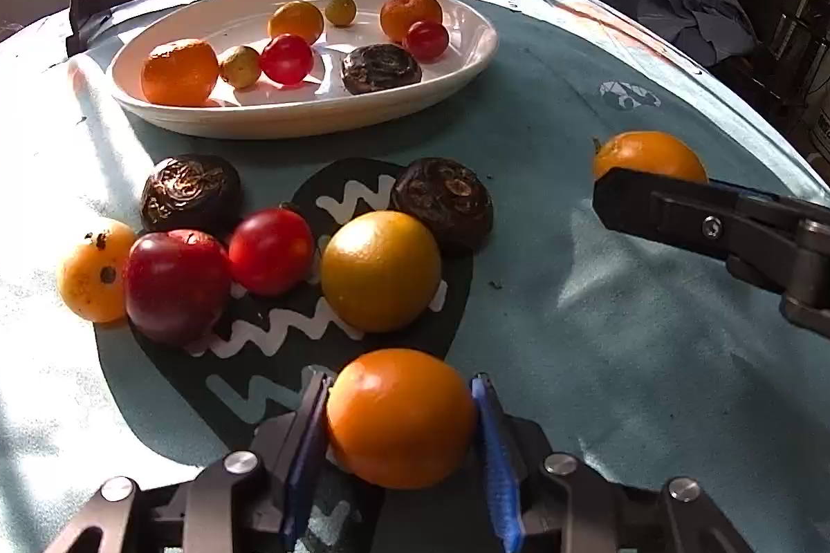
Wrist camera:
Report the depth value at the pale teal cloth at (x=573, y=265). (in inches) Approximately 6.6 in
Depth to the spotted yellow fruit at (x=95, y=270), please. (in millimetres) Approximately 121 mm
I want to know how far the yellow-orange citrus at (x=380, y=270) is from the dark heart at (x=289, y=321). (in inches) Approximately 1.6 in
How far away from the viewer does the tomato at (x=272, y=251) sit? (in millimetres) Approximately 139 mm
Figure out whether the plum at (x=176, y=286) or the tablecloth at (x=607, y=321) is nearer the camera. The plum
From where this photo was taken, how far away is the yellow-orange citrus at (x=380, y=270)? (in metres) Approximately 0.127 m
